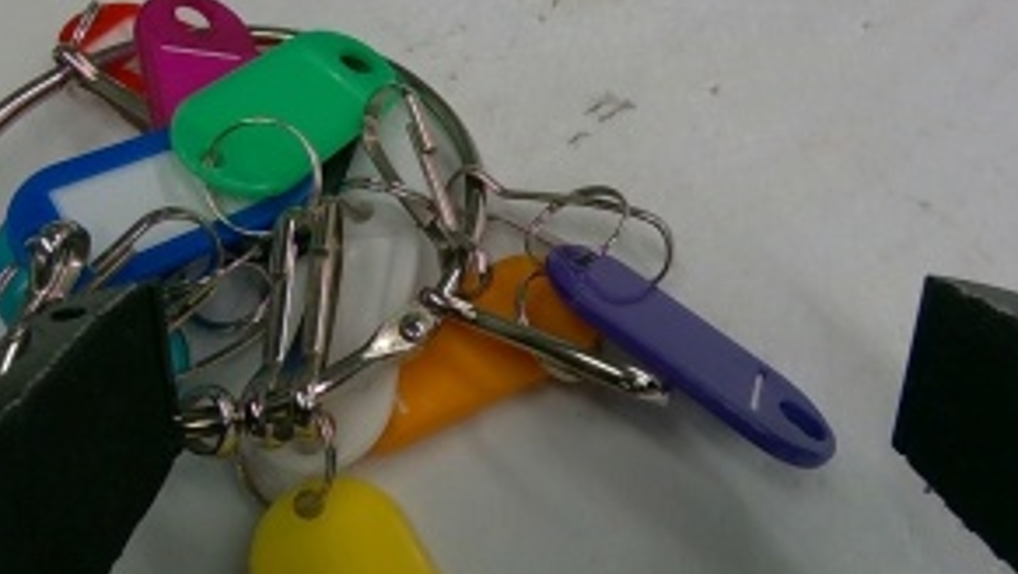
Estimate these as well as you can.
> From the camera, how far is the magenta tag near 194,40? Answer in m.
0.134
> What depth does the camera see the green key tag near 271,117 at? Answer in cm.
12.2
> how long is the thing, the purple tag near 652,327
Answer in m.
0.047
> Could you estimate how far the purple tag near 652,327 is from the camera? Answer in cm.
10.6
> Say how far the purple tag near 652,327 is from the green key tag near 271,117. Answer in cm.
6.7
